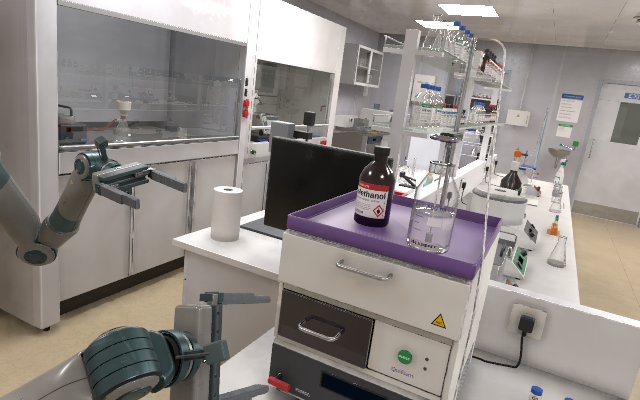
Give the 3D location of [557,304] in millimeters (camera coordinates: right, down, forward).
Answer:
(623, 274, 1220)

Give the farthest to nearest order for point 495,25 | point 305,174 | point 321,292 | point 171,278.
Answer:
point 495,25 → point 171,278 → point 305,174 → point 321,292

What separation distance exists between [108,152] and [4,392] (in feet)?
4.164

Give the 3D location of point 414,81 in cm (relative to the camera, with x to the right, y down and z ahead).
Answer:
(164.2, -205.9, 807.9)

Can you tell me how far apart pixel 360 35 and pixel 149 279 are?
5.785 m

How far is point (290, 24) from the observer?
411.5 cm

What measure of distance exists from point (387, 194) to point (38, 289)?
2208mm

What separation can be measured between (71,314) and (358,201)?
2.388 m

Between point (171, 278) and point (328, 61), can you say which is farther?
point (328, 61)

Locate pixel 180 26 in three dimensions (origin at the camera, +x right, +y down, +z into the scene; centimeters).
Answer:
(-86.6, -107.7, 288.6)

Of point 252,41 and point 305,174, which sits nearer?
point 305,174

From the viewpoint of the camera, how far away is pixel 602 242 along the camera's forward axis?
5908mm

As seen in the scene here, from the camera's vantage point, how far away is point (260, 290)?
176.8cm

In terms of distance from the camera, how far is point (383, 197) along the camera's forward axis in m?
1.011

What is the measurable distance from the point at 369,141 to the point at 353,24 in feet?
6.190

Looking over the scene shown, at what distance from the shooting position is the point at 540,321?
1235 mm

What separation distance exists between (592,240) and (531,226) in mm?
4132

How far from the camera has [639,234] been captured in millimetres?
6608

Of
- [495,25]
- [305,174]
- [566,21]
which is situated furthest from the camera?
[495,25]

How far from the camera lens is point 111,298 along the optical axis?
2971 mm

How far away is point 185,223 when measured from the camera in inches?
131.80

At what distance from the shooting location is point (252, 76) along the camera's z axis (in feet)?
12.431

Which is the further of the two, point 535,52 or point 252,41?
point 535,52
